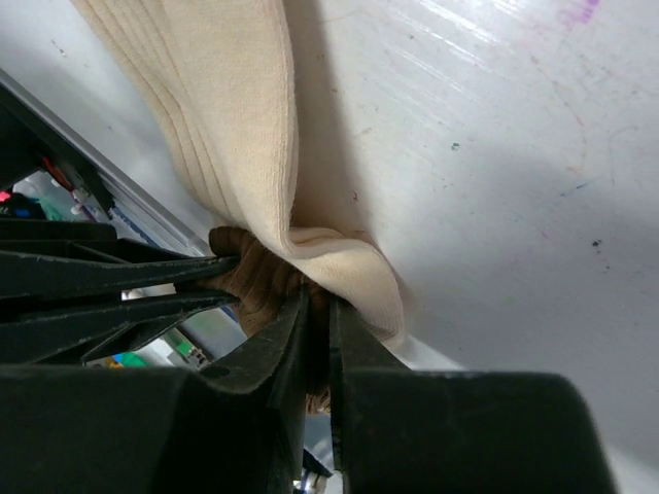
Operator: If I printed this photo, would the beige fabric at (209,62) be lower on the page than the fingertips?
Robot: No
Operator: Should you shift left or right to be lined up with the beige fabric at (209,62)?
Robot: Left
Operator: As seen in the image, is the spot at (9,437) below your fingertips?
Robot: Yes
